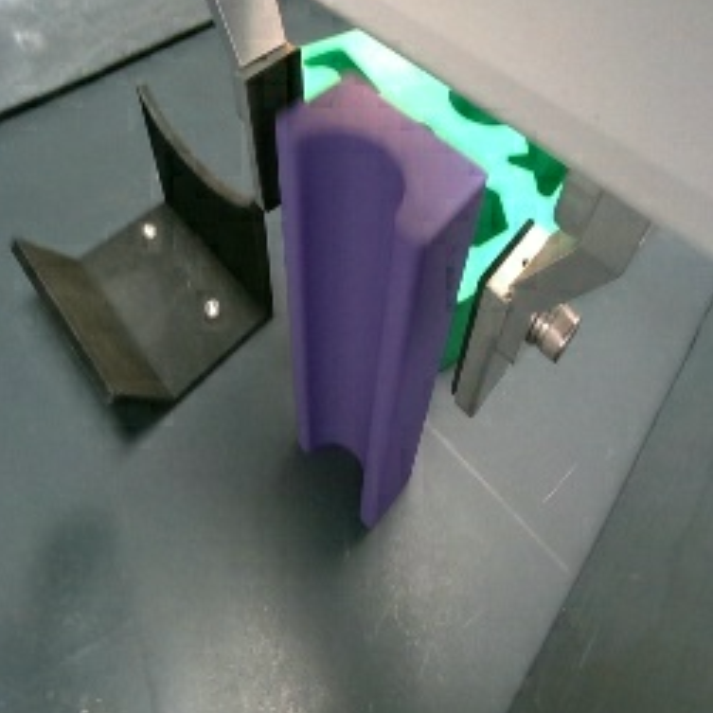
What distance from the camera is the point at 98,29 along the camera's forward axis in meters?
0.409

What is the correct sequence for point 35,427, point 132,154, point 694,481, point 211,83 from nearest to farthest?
point 694,481
point 35,427
point 132,154
point 211,83

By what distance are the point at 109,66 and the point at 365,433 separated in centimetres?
38.7

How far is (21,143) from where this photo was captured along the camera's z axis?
1.191 ft

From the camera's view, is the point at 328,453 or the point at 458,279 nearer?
the point at 458,279

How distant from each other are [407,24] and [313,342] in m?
0.128

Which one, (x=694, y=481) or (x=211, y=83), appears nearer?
(x=694, y=481)

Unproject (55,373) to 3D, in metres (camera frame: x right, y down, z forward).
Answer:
(-0.184, 0.008, 0.264)

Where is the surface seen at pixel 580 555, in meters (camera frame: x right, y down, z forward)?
(0.118, 0.079, 0.234)

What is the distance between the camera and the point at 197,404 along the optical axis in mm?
260

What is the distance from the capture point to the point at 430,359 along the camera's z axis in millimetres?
168

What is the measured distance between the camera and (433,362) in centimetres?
17.3

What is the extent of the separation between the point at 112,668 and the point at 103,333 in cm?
13.3

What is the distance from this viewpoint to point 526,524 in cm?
24.0

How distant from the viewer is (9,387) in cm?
25.7

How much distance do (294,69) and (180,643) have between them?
0.623ft

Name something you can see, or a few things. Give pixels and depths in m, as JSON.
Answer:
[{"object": "board", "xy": [492, 143], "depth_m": 0.315}, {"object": "fixture", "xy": [151, 251], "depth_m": 0.306}]

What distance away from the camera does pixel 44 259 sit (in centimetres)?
26.5
